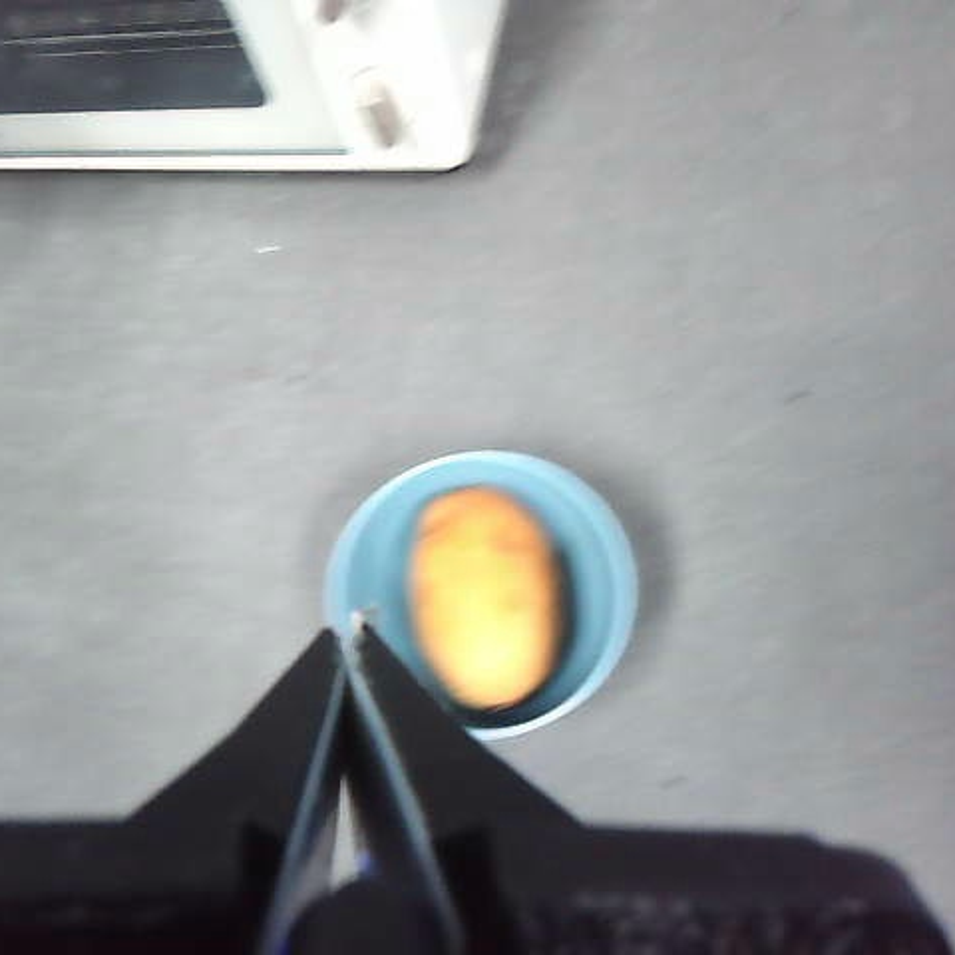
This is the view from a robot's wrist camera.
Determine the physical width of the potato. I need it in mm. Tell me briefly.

The real-world width of the potato is close to 62 mm.

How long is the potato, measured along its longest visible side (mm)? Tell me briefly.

At its longest, the potato measures roughly 90 mm.

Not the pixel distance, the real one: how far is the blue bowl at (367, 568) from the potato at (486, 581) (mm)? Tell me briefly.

distance from the blue bowl at (367, 568) to the potato at (486, 581) is roughly 62 mm

